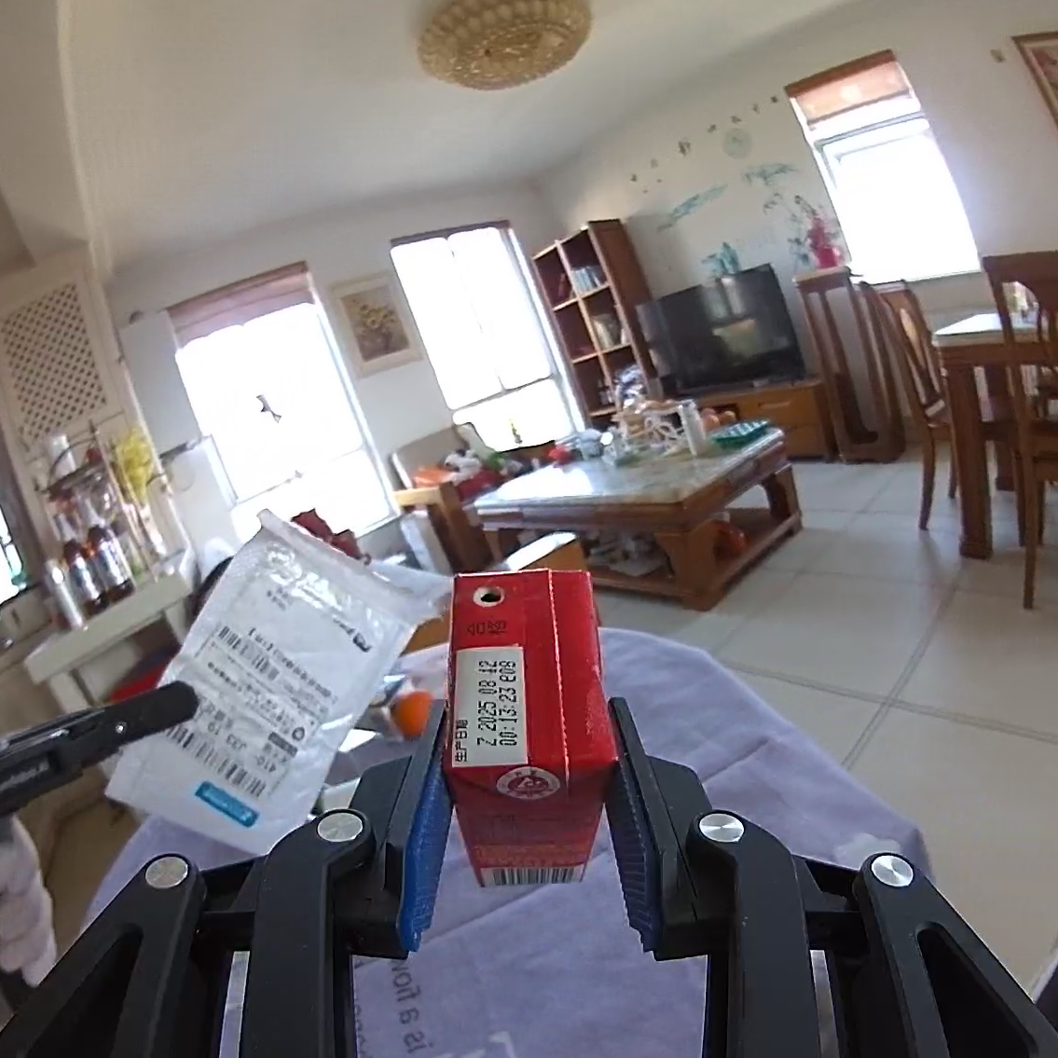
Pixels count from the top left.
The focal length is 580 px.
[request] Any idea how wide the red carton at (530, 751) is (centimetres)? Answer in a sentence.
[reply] The width across the red carton at (530, 751) works out to 3.0 centimeters.
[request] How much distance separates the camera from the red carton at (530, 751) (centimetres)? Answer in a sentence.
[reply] The range from the camera to the red carton at (530, 751) is 10.0 centimeters.
